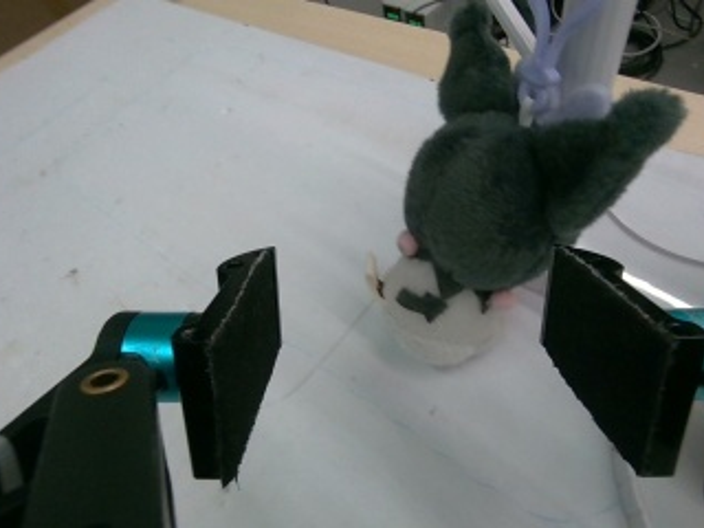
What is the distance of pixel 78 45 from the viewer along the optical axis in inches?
18.52

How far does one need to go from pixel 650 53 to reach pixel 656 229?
1.408 m

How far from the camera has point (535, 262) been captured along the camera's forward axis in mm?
150

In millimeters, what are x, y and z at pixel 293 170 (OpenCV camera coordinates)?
(-36, -59, 303)

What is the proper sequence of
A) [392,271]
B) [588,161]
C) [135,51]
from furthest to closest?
[135,51] → [392,271] → [588,161]

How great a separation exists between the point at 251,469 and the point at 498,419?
0.104 meters

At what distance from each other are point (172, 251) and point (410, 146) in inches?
6.13

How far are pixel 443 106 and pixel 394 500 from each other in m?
0.150

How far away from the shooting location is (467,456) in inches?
7.36

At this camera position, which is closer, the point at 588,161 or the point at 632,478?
the point at 588,161

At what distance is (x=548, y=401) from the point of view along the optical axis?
193 millimetres

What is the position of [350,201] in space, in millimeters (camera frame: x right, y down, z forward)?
(0, -36, 278)

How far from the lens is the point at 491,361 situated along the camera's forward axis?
20.8cm

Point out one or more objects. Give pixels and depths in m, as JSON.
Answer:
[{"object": "stuffed toy", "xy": [496, 207], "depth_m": 0.144}]

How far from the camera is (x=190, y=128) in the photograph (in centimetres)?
34.8

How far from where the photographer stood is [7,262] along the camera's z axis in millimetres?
304

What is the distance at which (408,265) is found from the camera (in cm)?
18.3
